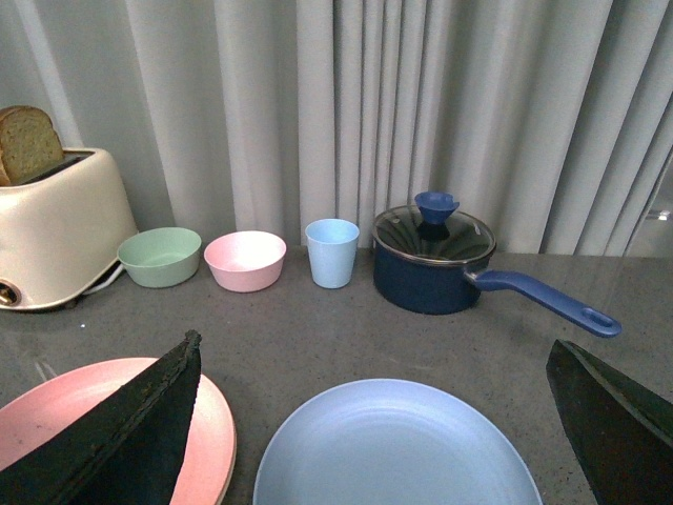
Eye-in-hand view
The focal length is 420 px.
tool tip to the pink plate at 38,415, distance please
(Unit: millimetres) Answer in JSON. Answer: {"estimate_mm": 416}
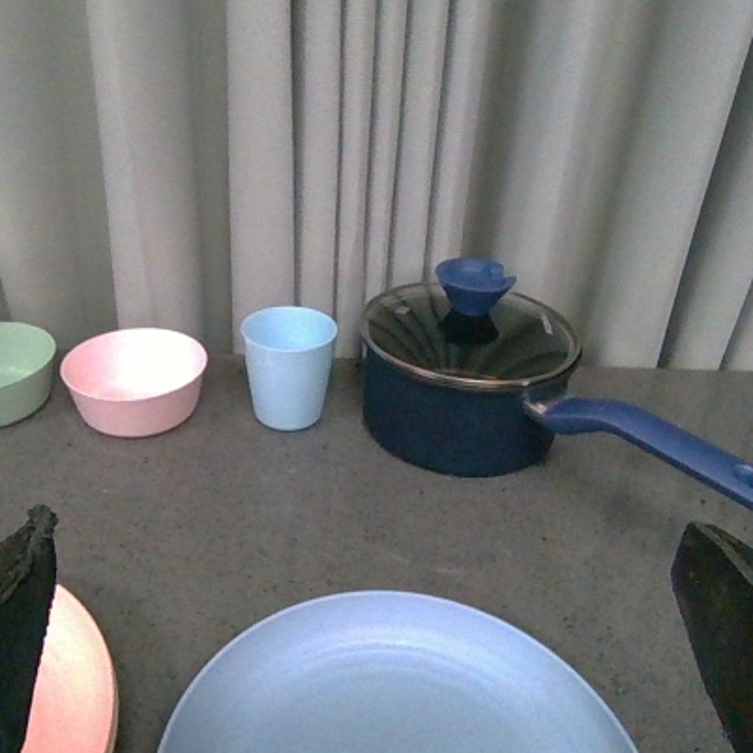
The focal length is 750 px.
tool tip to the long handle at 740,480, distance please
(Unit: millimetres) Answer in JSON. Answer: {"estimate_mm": 399}
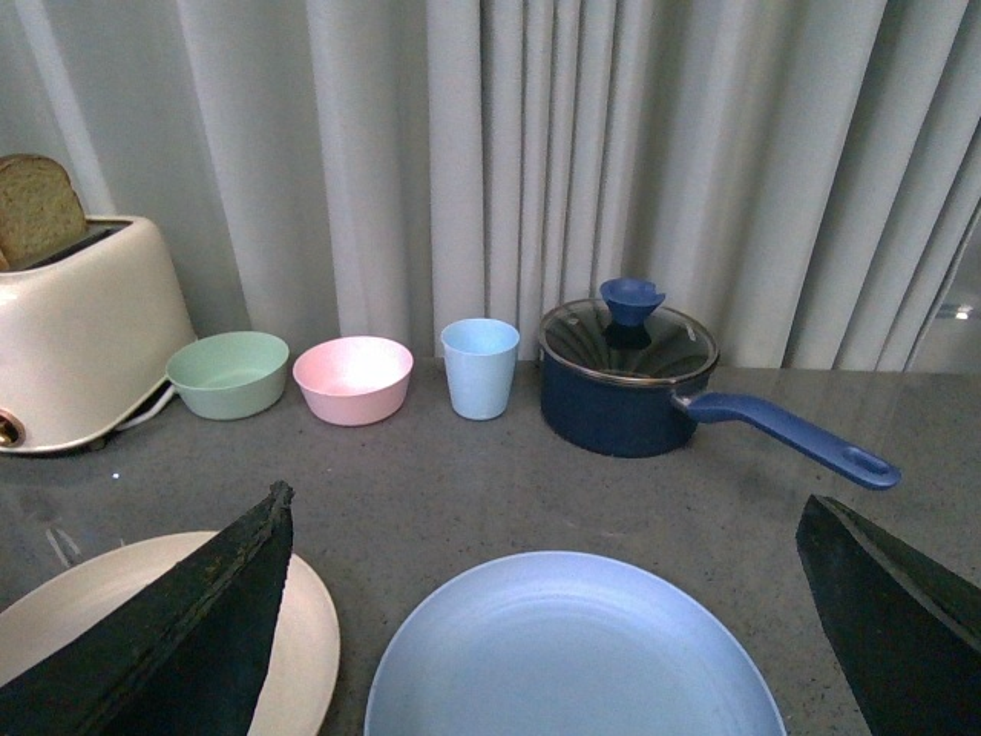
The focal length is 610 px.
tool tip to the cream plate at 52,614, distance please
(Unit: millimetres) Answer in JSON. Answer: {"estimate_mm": 412}
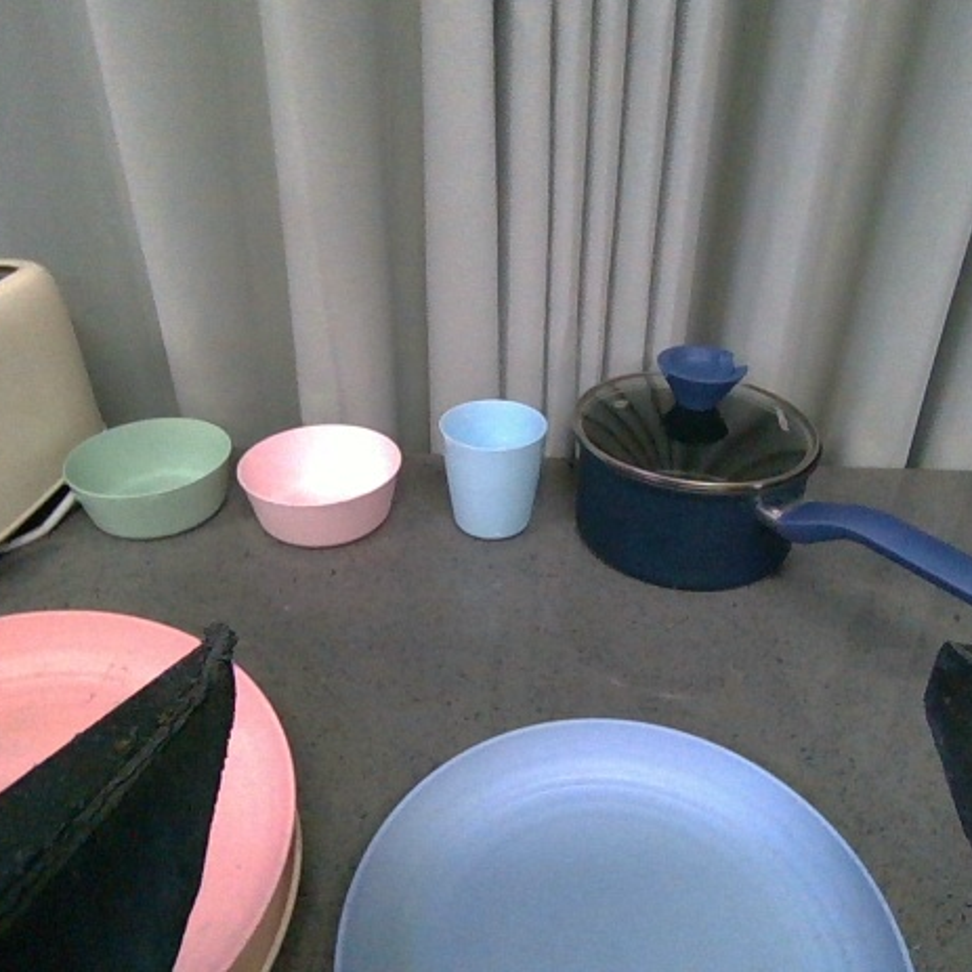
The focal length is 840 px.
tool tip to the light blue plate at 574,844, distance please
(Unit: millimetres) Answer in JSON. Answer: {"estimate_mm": 321}
